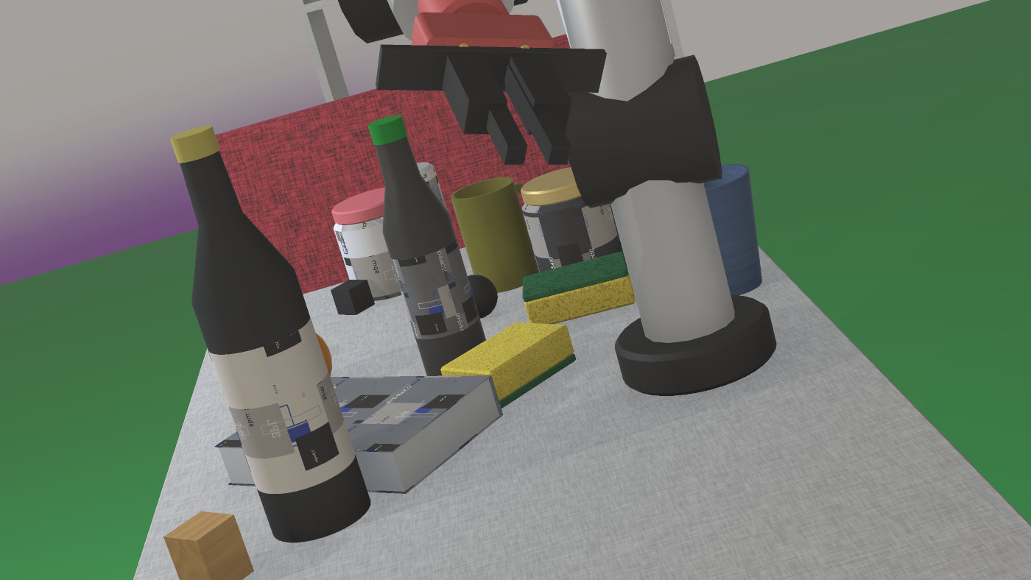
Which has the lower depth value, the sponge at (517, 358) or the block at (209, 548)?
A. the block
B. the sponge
A

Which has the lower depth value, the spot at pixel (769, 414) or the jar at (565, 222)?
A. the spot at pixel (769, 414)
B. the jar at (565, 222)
A

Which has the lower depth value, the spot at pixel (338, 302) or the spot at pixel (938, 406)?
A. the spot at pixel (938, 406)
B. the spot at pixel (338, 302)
B

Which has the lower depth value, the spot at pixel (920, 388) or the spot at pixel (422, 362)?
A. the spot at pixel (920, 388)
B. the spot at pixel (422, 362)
B

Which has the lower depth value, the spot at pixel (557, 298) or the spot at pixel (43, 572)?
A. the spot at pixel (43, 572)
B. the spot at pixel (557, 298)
B

